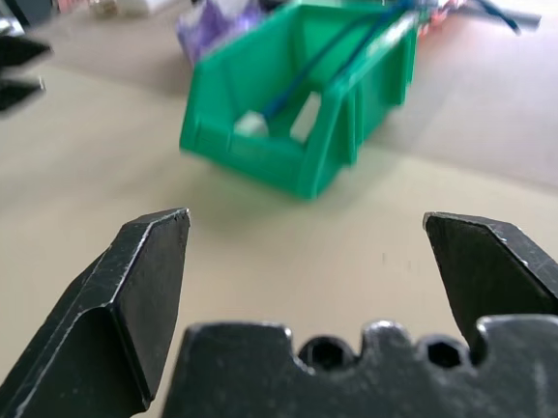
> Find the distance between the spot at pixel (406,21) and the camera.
I'd say 26.8 cm.
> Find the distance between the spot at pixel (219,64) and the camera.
I'd say 27.8 cm.
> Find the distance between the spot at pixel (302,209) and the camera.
I'd say 26.7 cm.
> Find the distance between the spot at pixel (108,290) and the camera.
I'd say 6.1 cm.
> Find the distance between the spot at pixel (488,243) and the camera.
I'd say 7.4 cm.
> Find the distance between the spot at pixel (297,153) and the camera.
I'd say 24.3 cm.
